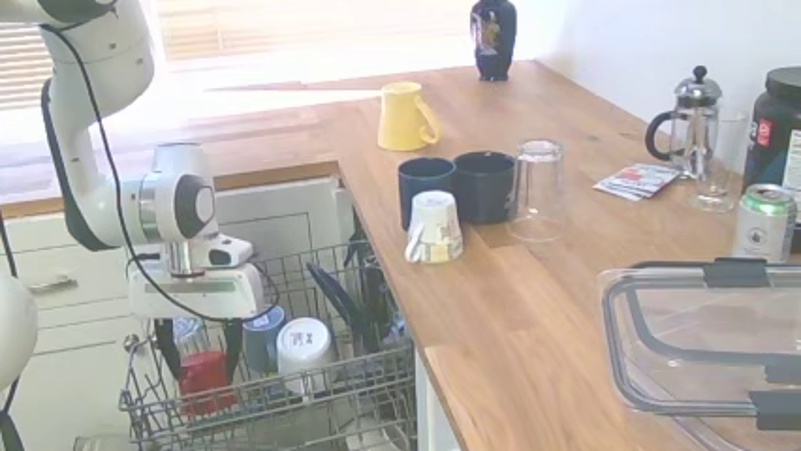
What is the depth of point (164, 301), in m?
1.083
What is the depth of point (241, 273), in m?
1.048
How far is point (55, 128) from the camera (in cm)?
86.0
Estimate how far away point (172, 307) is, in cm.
108.2
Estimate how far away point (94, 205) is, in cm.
94.0
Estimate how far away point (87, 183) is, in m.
0.931
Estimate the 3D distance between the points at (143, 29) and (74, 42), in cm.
7.4
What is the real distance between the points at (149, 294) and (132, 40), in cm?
44.2
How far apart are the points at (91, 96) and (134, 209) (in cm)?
18.2
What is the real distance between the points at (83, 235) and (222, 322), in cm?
24.1
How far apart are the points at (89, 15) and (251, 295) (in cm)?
51.3
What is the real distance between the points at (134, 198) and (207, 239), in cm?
14.5
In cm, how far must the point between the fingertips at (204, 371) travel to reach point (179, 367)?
4.0
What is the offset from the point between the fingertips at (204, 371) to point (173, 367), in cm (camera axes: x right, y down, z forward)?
-4.4, -0.7, -0.4
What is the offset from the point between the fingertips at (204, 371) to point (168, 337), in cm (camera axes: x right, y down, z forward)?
-5.1, -5.3, -1.0
